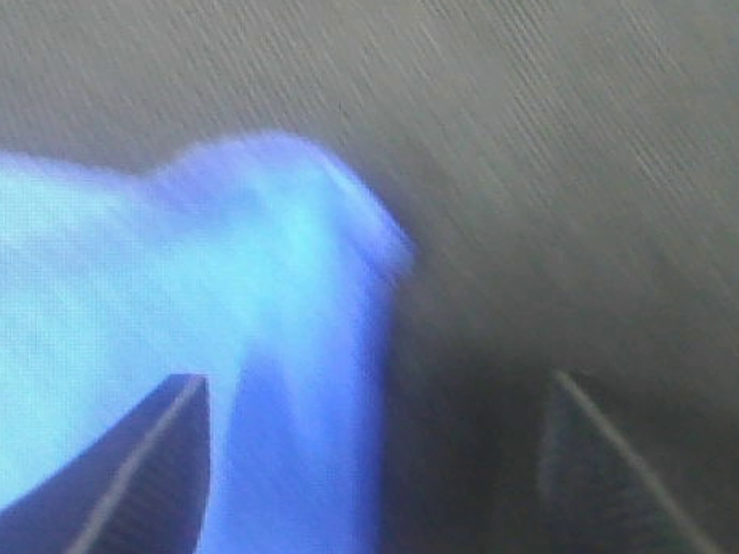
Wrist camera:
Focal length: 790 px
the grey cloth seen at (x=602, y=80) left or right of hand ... right
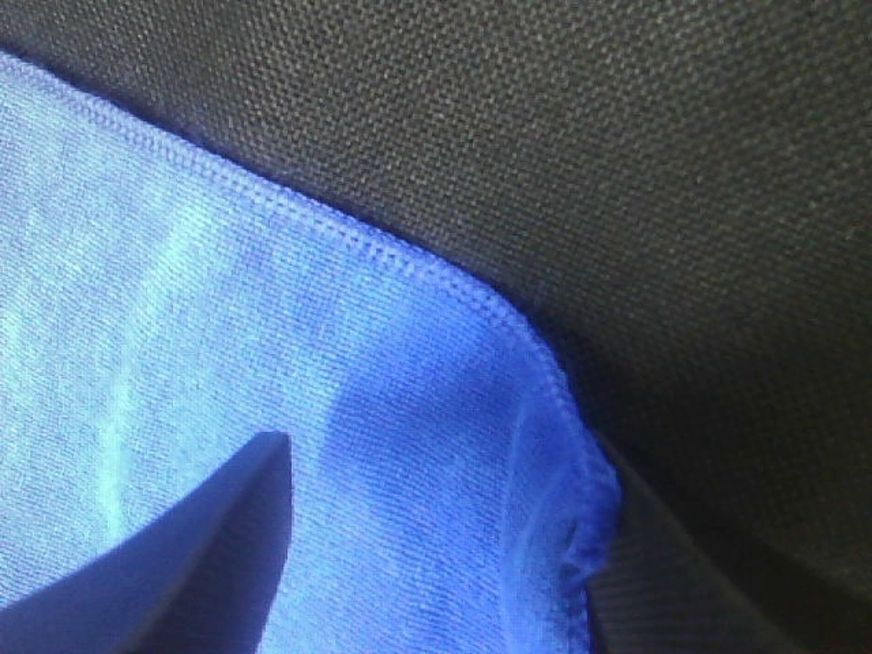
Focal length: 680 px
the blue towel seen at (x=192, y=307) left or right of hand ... left
